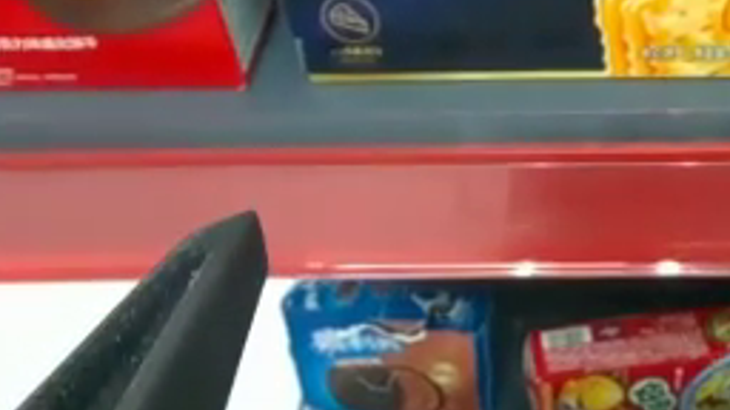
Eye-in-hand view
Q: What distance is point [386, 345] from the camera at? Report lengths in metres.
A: 0.609 metres
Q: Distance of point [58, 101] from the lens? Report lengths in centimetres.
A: 31.7 centimetres
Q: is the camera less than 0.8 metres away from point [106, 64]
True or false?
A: True
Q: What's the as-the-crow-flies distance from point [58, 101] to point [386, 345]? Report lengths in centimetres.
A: 33.3 centimetres
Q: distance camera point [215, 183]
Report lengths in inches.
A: 11.6 inches
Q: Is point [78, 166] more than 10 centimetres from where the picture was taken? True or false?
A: True
